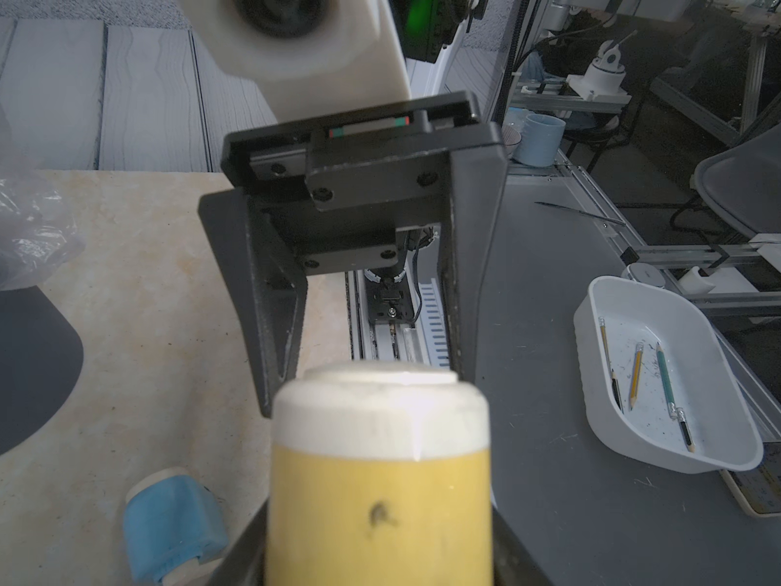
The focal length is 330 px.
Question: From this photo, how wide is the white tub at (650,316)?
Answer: roughly 7.7 in

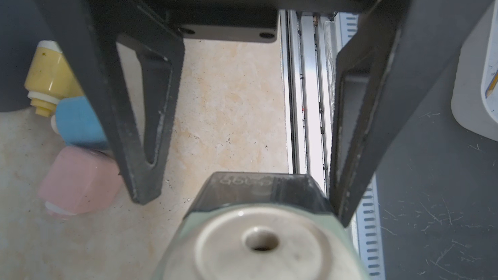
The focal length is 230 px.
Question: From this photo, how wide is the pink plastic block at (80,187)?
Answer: roughly 3.3 in

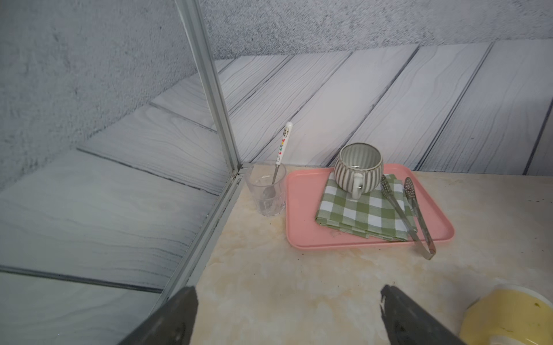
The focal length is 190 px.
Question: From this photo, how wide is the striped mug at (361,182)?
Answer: roughly 3.5 in

